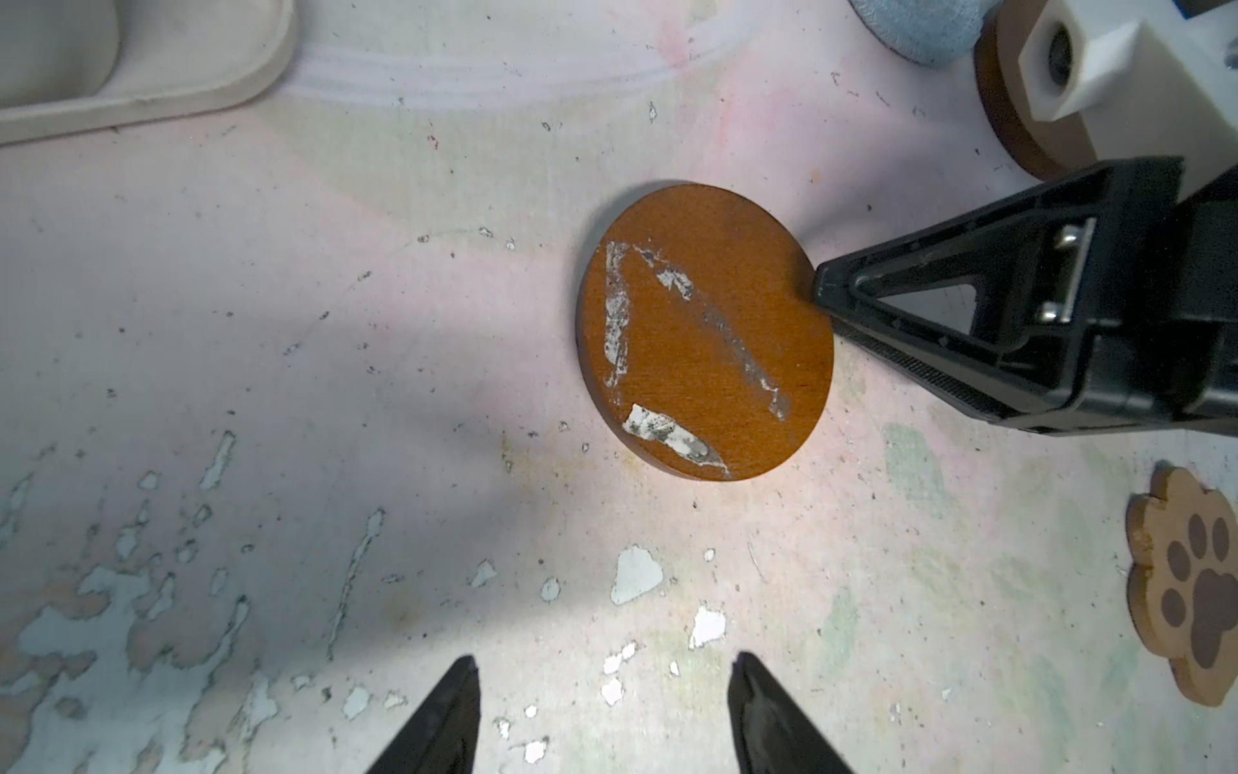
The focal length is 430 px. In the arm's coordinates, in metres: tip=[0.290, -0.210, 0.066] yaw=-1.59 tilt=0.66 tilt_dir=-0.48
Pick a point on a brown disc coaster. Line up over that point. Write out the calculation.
Brown disc coaster: pixel (703, 336)
Spot straight below the gripper: (545, 601)
Offset right in the image ≈ 0.057 m
Offset up in the image ≈ 0.087 m
Image right, in the arm's axes = (cos(yaw), sin(yaw)) = (cos(-1.59), sin(-1.59)) = (-0.019, -1.000)
Image up, in the arm's axes = (-sin(yaw), cos(yaw)) = (1.000, -0.019)
Move = offset right · image right + offset up · image up = 0.057 · (-0.019, -1.000) + 0.087 · (1.000, -0.019) = (0.086, -0.059) m
New position = tip + move = (0.290, -0.210) + (0.086, -0.059) = (0.376, -0.269) m
Distance to move = √(0.086² + (-0.059)²) = 0.104 m
Already lined up (within 0.02 m)? 0.104 ≥ 0.02, so no
